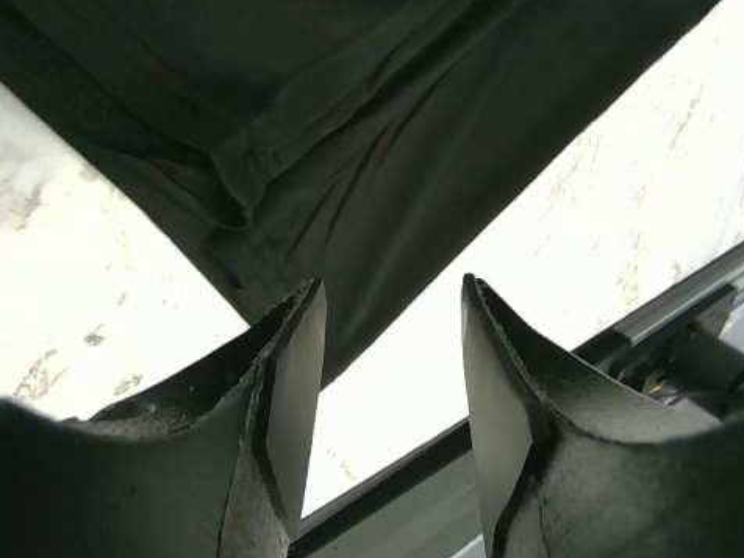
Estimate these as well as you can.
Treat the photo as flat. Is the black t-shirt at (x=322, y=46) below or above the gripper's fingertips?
In the photo, the black t-shirt at (x=322, y=46) is above the gripper's fingertips.

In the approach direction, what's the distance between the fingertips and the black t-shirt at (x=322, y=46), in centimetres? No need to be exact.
9 cm more.

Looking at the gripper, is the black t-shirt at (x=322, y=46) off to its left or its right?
Left for the black t-shirt at (x=322, y=46).

